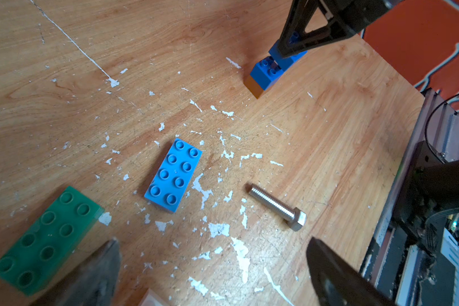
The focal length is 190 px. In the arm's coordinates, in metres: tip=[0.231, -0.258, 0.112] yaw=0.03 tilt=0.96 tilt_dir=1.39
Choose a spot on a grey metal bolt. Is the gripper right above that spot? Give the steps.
Grey metal bolt: pixel (295, 216)
Spot straight below the gripper: (182, 245)
Offset right in the image: about 0.118 m
Offset up in the image: about 0.026 m
Image right, in the arm's axes = (cos(yaw), sin(yaw)) = (cos(0.03), sin(0.03)) = (1.000, 0.030)
Image up, in the arm's axes = (-sin(yaw), cos(yaw)) = (-0.030, 1.000)
Move = offset right * image right + offset up * image up = 0.118 * (1.000, 0.030) + 0.026 * (-0.030, 1.000) = (0.117, 0.030) m
Goal = tip + move = (0.231, -0.258) + (0.117, 0.030) = (0.348, -0.228) m
Length of the move = sqrt(0.117^2 + 0.030^2) = 0.121 m
Lined up (within 0.02 m)? 0.121 >= 0.02, so no
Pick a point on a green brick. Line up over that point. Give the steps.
Green brick: pixel (33, 259)
Spot straight below the gripper: (182, 245)
Offset right in the image: about -0.108 m
Offset up in the image: about -0.007 m
Image right, in the arm's axes = (cos(yaw), sin(yaw)) = (cos(0.03), sin(0.03)) = (1.000, 0.030)
Image up, in the arm's axes = (-sin(yaw), cos(yaw)) = (-0.030, 1.000)
Move = offset right * image right + offset up * image up = -0.108 * (1.000, 0.030) + (-0.007) * (-0.030, 1.000) = (-0.108, -0.010) m
Goal = tip + move = (0.231, -0.258) + (-0.108, -0.010) = (0.123, -0.268) m
Length of the move = sqrt((-0.108)^2 + (-0.010)^2) = 0.108 m
Lined up before moving (within 0.02 m)? 0.108 >= 0.02, so no
